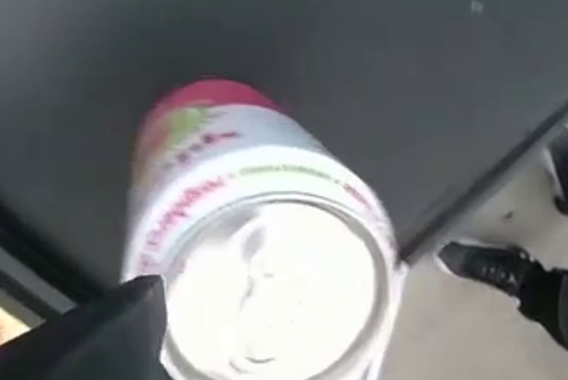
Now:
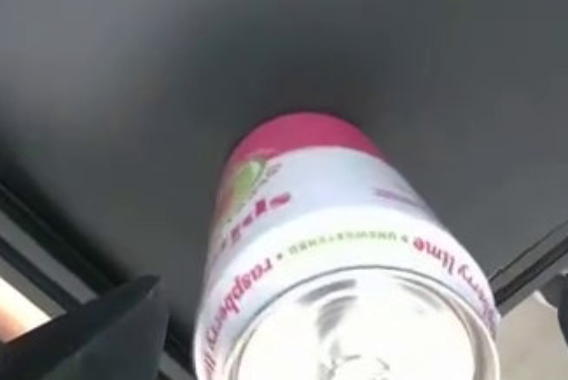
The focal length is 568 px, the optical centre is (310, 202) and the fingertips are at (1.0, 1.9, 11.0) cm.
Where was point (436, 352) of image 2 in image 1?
[343, 271]
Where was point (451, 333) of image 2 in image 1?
[356, 253]
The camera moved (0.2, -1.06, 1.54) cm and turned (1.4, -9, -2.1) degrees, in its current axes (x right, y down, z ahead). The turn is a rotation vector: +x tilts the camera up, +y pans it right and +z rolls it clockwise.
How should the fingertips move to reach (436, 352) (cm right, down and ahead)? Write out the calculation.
Same point in image 1: (343, 271)
Lens distortion: small
With the camera's turn undone = (343, 271) rotated by (-1.4, 9, 2.1) degrees = (431, 290)
Parallax in y = 290 − 352 = -62 px
Pixels from centre = 290 − 202 = 88 px
Depth = (focal length × move down − pixels from centre × move ahead) ÷ parallax = (568 × (-1.06) − 88 × 1.54) ÷ (-62) = (-602.08 − 135.52) ÷ (-62) = -737.6 ÷ (-62) = 11.9 cm
Right of the camera = (x − centre x) × depth ÷ focal length = (436 − 310) × 11.9 ÷ 568 = 2.6 cm
Down from the camera = (y − centre y) × depth ÷ focal length = (352 − 202) × 11.9 ÷ 568 = 3.1 cm
From the fingertips = (right, down, depth) − fingertips = (2.6, 3.1, 11.9) − (1.0, 1.9, 11.0) = (1.6, 1.2, 0.9) cm
Would closing now pinch that exact spot? maybe
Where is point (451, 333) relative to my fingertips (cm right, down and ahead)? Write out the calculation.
Same point in image 1: (356, 253)
Lens distortion: small
With the camera's turn undone = (356, 253) rotated by (-1.4, 9, 2.1) degrees = (446, 272)
Parallax in y = 272 − 333 = -61 px
Pixels from centre = 272 − 202 = 70 px
Depth = (focal length × move down − pixels from centre × move ahead) ÷ parallax = (568 × (-1.06) − 70 × 1.54) ÷ (-61) = (-602.08 − 107.8) ÷ (-61) = -709.88 ÷ (-61) = 11.6 cm
Right of the camera = (x − centre x) × depth ÷ focal length = (451 − 310) × 11.6 ÷ 568 = 2.9 cm
Down from the camera = (y − centre y) × depth ÷ focal length = (333 − 202) × 11.6 ÷ 568 = 2.7 cm
From the fingertips = (right, down, depth) − fingertips = (2.9, 2.7, 11.6) − (1.0, 1.9, 11.0) = (1.9, 0.8, 0.6) cm
Would closing now pinch that exact spot? yes
